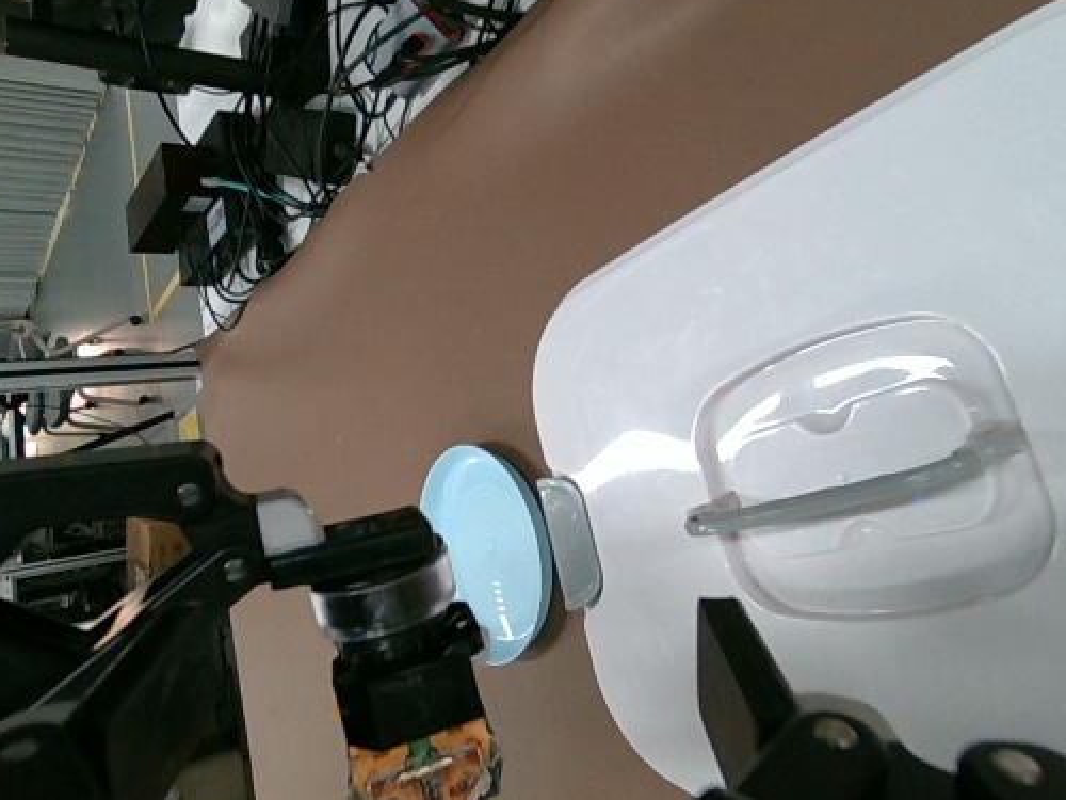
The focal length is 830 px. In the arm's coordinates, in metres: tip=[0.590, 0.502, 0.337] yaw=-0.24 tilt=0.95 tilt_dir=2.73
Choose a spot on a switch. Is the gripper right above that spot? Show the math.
Switch: at (410, 662)
Going straight down, the gripper lands at: (918, 494)
Gap right in the image ~ -0.059 m
Gap up in the image ~ -0.033 m
Image right, in the arm's axes = (cos(yaw), sin(yaw)) = (cos(-0.24), sin(-0.24)) = (0.971, -0.238)
Image up, in the arm's axes = (-sin(yaw), cos(yaw)) = (0.238, 0.971)
Move = gap right * image right + gap up * image up = -0.059 * (0.971, -0.238) + (-0.033) * (0.238, 0.971) = (-0.065, -0.018) m
Goal = tip + move = (0.590, 0.502) + (-0.065, -0.018) = (0.525, 0.484) m
Length of the move = sqrt((-0.065)**2 + (-0.018)**2) = 0.067 m
Lined up (within 0.02 m)? 0.067 >= 0.02, so no
